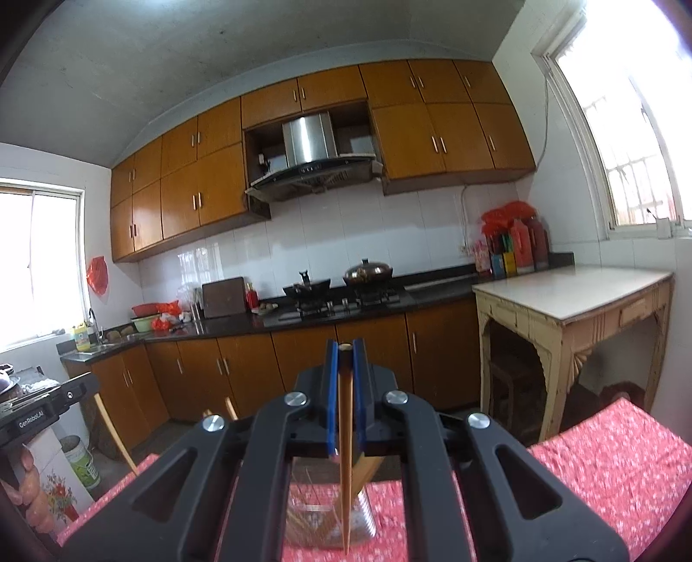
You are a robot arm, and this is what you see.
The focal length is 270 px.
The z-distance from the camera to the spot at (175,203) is 1.67 m.
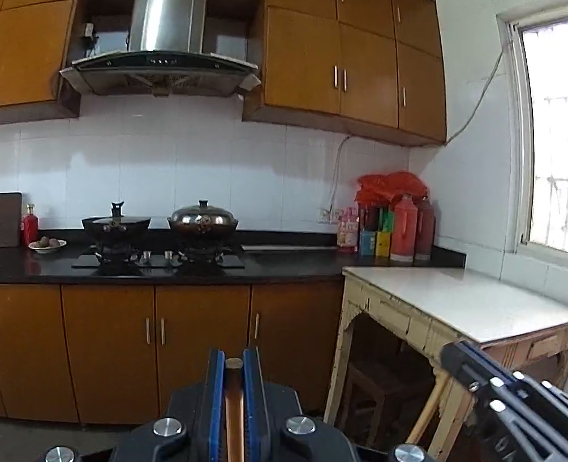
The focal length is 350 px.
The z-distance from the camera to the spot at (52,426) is 1.15 m.
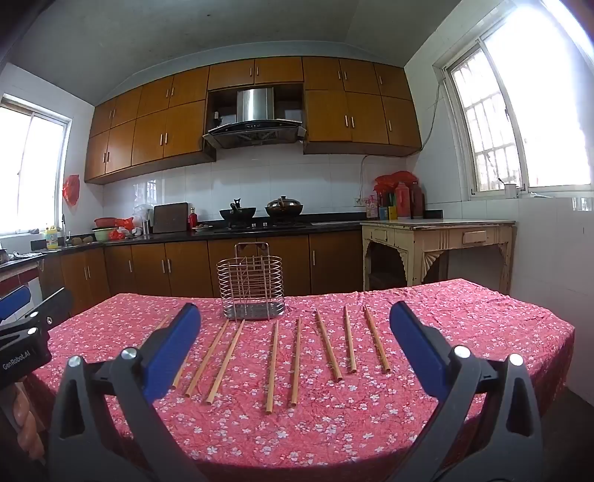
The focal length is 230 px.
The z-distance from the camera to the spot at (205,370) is 0.30 m.
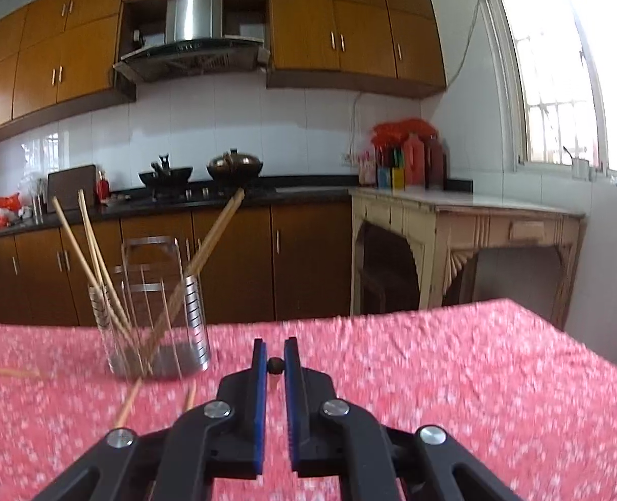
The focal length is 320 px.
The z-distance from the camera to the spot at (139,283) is 0.35 m.
